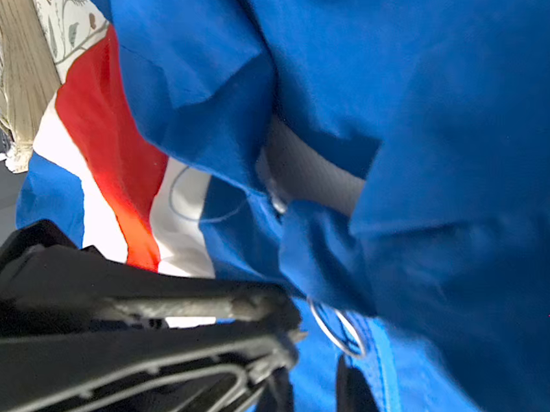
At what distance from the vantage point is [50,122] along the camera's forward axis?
0.296 m

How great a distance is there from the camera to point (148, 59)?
0.133 metres

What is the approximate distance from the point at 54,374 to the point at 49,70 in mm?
282

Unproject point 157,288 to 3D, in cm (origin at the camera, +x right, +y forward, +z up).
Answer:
(-3.1, 12.5, -2.0)

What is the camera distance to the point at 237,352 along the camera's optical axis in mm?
116

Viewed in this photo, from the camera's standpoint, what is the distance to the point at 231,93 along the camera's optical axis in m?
0.118

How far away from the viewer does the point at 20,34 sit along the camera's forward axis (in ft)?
1.084

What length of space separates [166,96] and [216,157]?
3.5 centimetres

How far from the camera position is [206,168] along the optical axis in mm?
115

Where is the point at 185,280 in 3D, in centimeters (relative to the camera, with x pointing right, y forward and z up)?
(-2.4, 12.7, -1.8)

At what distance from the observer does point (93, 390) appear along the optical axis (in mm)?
118

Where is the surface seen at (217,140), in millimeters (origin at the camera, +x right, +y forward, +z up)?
(-14, 113, 16)

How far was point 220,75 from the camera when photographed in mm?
121

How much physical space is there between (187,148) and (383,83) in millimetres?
58

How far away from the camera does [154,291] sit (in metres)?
0.124

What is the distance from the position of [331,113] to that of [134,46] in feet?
0.231
